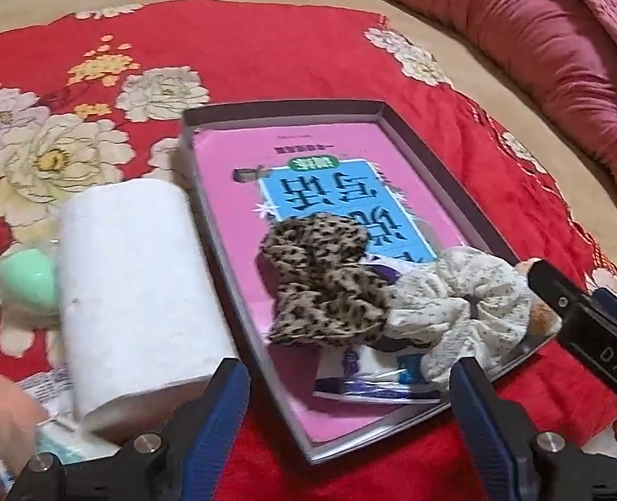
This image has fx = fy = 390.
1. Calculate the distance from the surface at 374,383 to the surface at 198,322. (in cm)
About 10.6 cm.
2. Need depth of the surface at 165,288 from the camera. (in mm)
Maybe 176 mm.
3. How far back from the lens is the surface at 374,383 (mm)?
The surface at 374,383 sits about 213 mm away.
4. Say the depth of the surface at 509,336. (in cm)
It's roughly 21.8 cm from the lens.
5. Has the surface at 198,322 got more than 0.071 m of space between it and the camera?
Yes.
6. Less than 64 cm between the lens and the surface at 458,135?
Yes.
